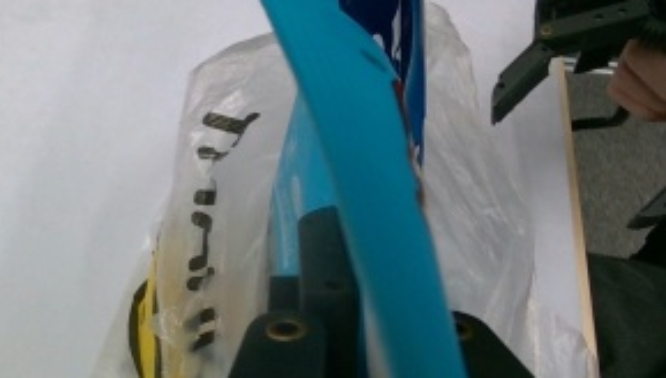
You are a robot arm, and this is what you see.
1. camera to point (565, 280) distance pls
Roughly 30.8 cm.
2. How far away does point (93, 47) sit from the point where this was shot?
Roughly 37.2 cm.
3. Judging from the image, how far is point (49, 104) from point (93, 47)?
Roughly 5.9 cm.
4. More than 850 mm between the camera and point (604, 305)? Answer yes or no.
No.
